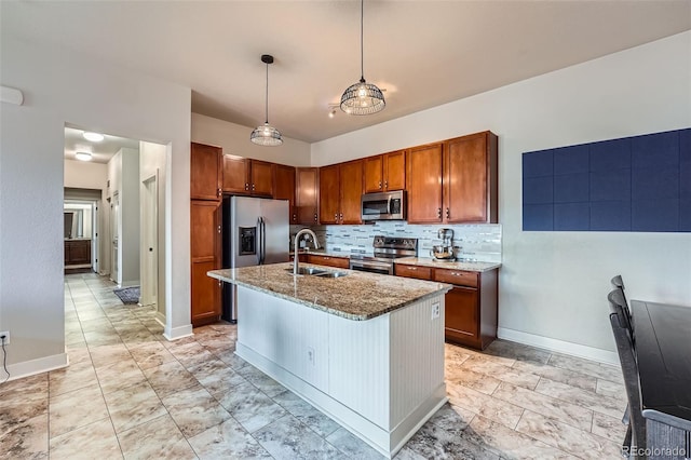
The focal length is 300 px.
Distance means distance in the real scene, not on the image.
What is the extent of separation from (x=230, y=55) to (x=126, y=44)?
88 centimetres

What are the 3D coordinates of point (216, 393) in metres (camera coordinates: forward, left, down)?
(2.35, 1.00, 1.26)

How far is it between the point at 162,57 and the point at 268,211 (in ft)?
6.94

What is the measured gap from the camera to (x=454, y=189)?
358 centimetres

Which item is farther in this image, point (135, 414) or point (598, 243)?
point (598, 243)

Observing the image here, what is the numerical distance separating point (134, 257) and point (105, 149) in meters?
2.35

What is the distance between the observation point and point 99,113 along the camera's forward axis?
301 cm

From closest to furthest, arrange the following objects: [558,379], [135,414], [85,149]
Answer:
1. [135,414]
2. [558,379]
3. [85,149]

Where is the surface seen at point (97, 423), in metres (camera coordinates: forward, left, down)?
(2.00, 1.62, 1.27)

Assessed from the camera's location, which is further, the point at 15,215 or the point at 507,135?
the point at 507,135

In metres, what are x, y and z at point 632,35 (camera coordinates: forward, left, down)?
(2.55, -2.40, -1.63)

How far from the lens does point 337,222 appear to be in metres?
4.99

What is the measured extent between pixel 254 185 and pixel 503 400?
155 inches

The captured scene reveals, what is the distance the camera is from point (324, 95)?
376cm

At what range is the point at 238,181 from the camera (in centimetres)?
437

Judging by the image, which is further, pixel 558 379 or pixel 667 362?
pixel 558 379

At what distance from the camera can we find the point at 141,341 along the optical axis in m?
3.44

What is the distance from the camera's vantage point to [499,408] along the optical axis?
2.17 metres

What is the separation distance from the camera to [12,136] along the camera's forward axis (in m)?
2.58

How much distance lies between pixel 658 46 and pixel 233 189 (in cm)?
472

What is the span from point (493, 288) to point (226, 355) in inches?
116

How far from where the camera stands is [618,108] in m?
2.81

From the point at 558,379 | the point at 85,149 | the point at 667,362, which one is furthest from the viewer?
the point at 85,149
